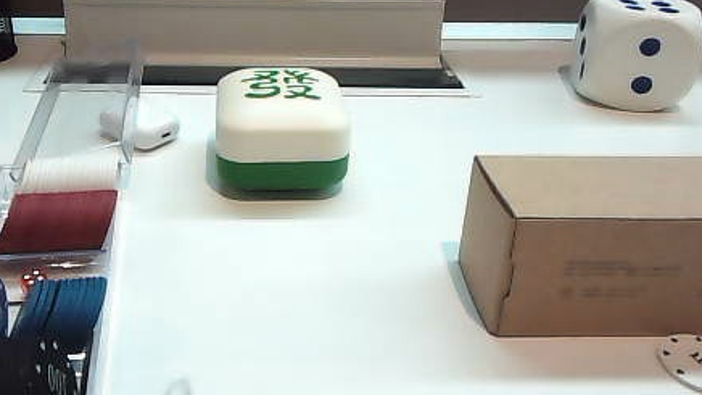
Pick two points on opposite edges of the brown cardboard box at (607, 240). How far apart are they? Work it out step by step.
Actual span ~ 8.9 cm
Opposite edges: (607, 157), (607, 334)
Apparent span = 334 - 157 = 177 px
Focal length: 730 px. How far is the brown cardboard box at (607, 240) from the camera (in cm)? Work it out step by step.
Distance from the camera = focal length * actual span / apparent span = 730 * 8.9 / 177 = 36.7 cm
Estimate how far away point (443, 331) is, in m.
0.36
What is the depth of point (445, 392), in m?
0.32
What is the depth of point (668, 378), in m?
0.33
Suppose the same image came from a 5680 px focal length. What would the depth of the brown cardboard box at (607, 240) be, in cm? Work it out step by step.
Distance from the camera = focal length * actual span / apparent span = 5680 * 8.9 / 177 = 285.6 cm
